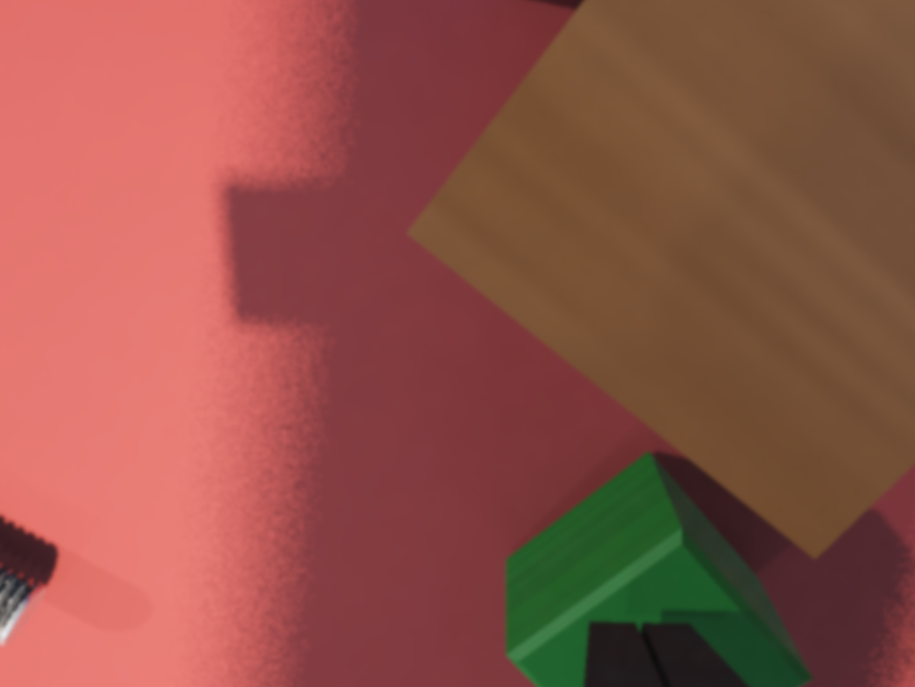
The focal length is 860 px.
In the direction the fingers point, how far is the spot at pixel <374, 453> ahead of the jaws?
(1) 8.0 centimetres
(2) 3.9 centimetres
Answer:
(2)
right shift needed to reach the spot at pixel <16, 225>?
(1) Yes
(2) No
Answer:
(2)
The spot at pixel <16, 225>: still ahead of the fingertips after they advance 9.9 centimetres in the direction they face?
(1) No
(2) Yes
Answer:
(1)
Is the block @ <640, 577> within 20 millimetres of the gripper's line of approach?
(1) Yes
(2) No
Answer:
(1)
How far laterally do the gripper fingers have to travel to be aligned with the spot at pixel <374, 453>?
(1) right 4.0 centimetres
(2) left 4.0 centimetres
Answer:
(2)
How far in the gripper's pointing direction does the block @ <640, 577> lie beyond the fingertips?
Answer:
0.7 centimetres
